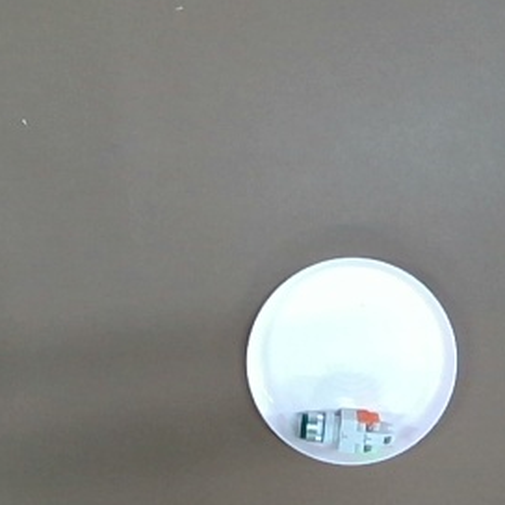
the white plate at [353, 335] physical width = 184 millimetres
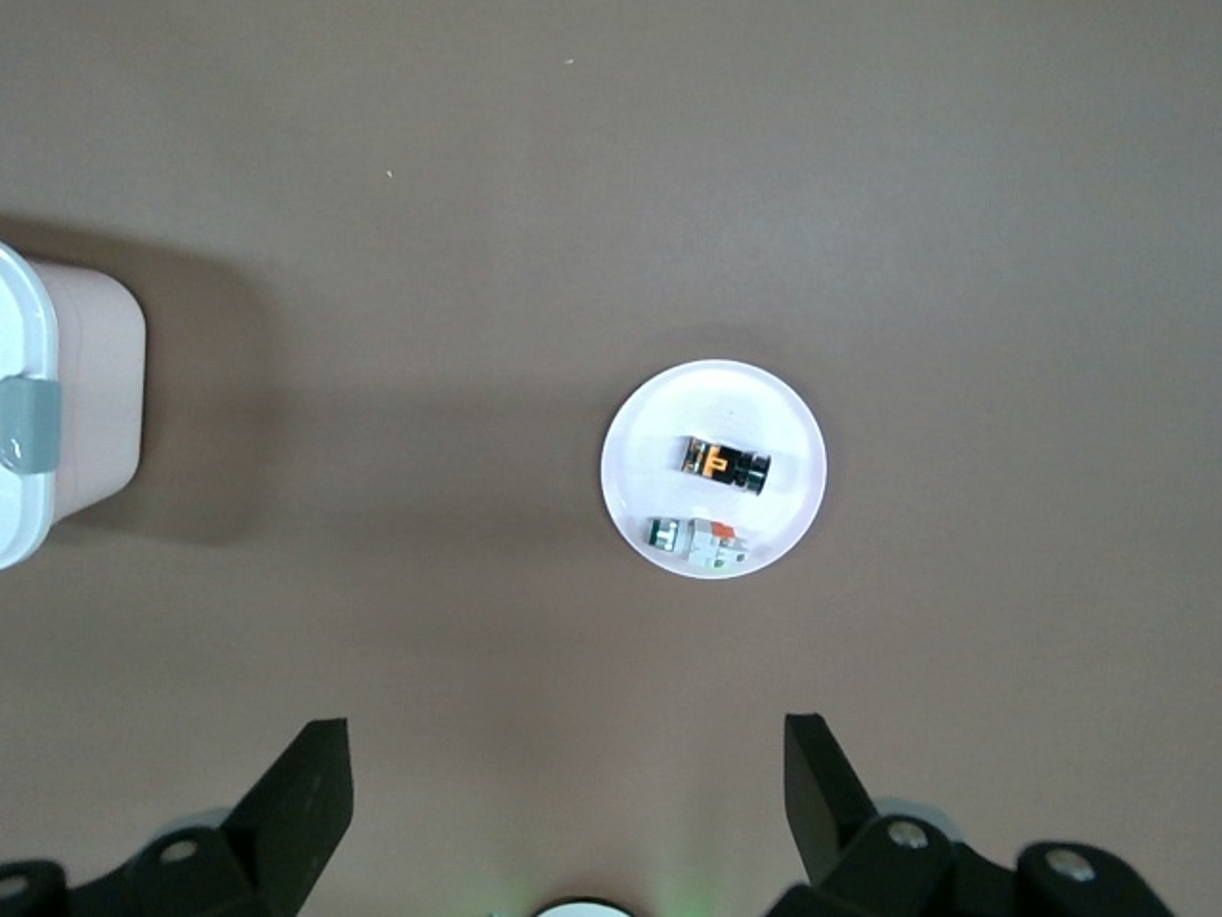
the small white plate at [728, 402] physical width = 185 millimetres
